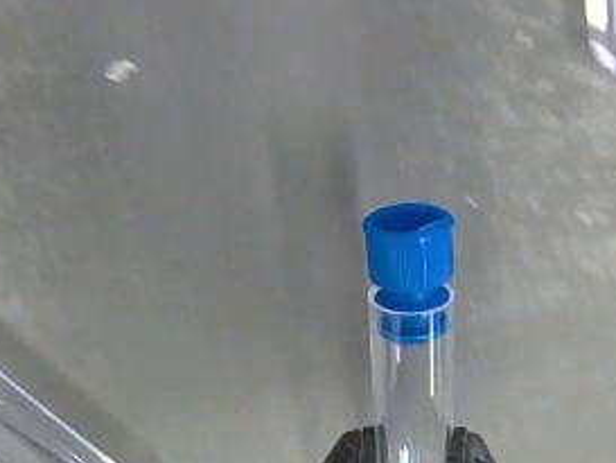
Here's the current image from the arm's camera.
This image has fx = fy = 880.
Check whether the distance from the camera to point [274, 181] is below 10 inches.
Options: No | Yes
Yes
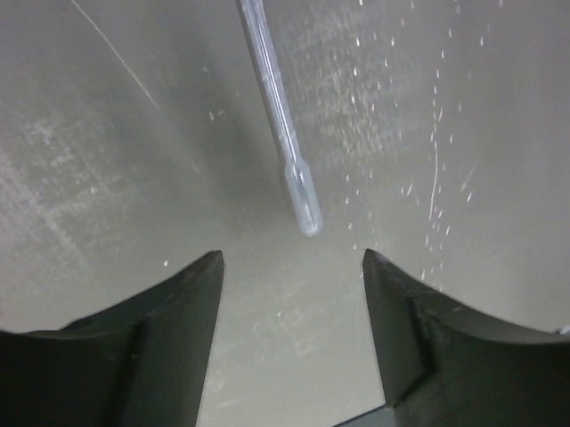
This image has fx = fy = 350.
Check whether the distance from the camera to point [133, 235] is below 3 inches.
Options: No | Yes
No
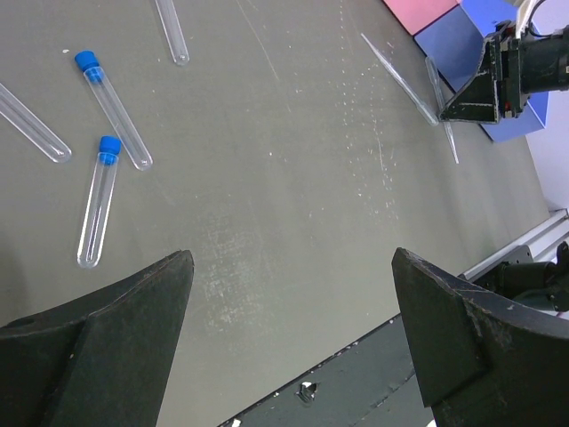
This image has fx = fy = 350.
Check whether the distance from the camera to point [10, 228] is below 20 inches.
Options: Yes | No
Yes
